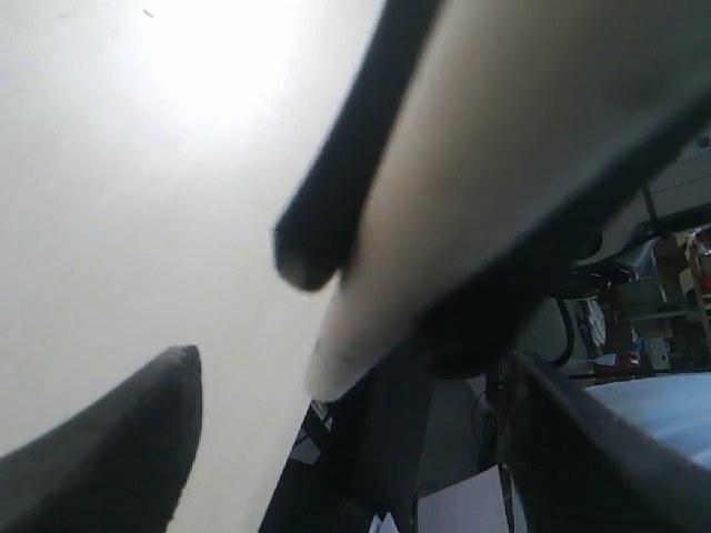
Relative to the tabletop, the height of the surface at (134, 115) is 0 centimeters.
